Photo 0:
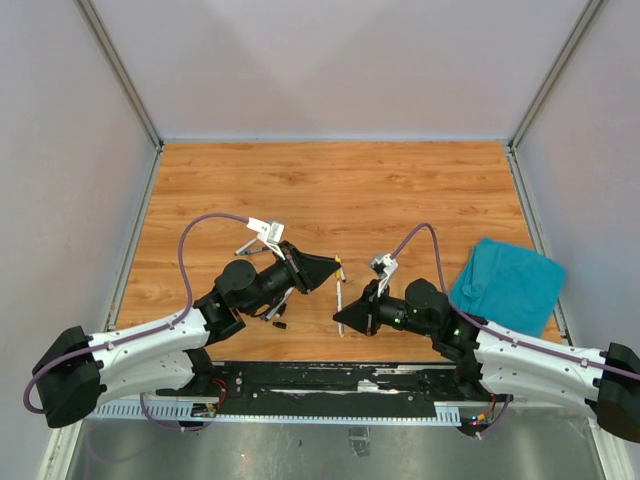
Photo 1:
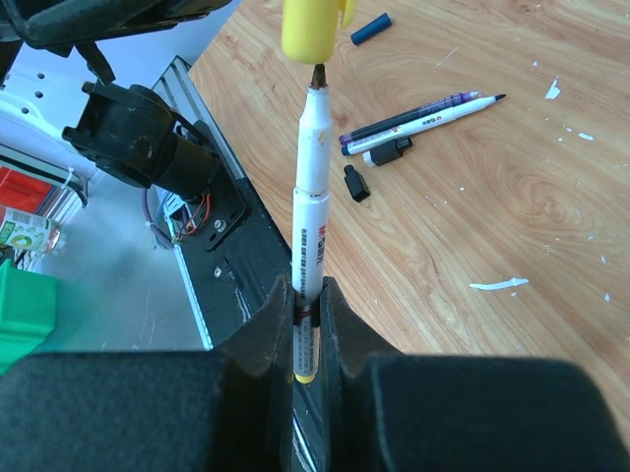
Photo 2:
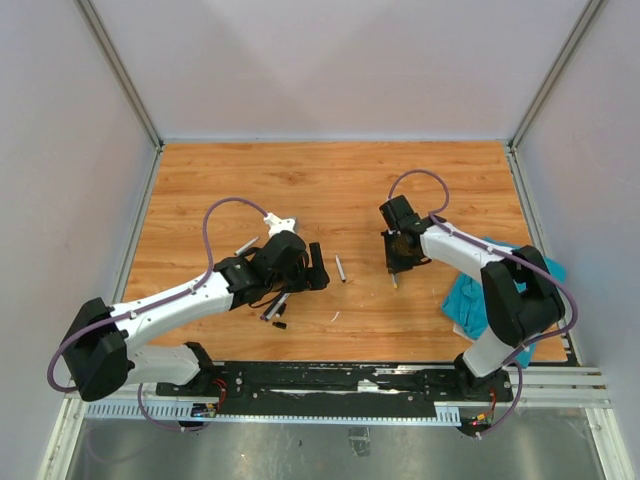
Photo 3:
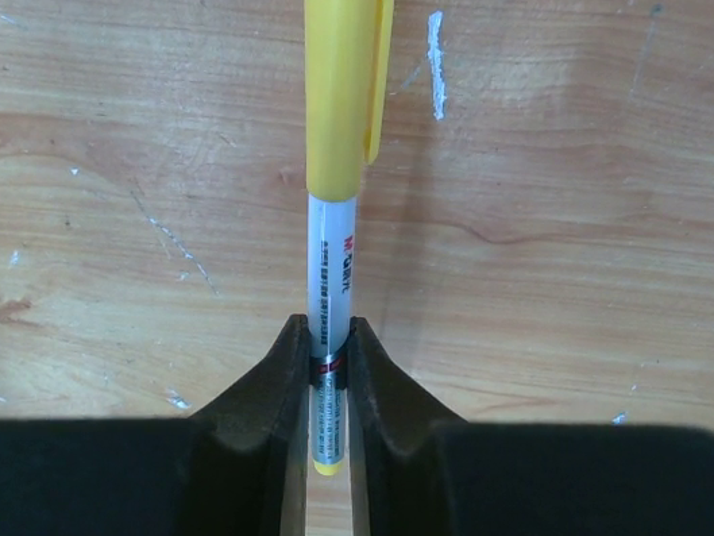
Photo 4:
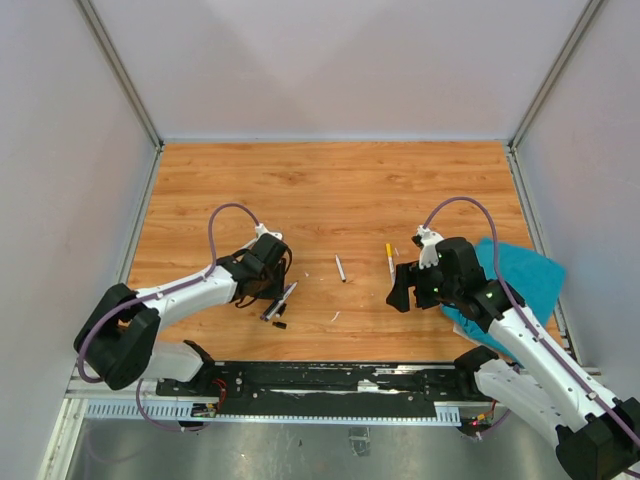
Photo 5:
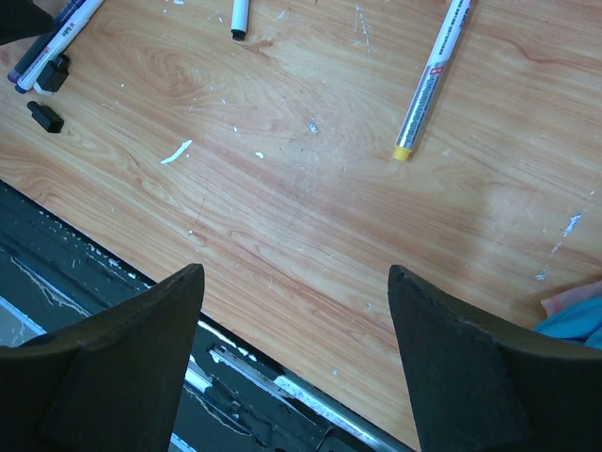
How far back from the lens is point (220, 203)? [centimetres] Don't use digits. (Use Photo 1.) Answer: forty-three centimetres
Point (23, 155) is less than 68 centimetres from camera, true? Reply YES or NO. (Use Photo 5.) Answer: YES
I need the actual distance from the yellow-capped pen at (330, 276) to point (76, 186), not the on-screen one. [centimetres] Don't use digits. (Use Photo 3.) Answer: nine centimetres
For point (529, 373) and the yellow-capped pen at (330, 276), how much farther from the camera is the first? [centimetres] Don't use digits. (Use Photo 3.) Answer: six centimetres
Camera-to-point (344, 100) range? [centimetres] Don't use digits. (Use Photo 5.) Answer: twenty-three centimetres
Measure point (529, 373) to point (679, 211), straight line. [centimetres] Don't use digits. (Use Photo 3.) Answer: seven centimetres
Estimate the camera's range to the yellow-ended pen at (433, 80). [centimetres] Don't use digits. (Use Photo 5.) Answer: twenty centimetres
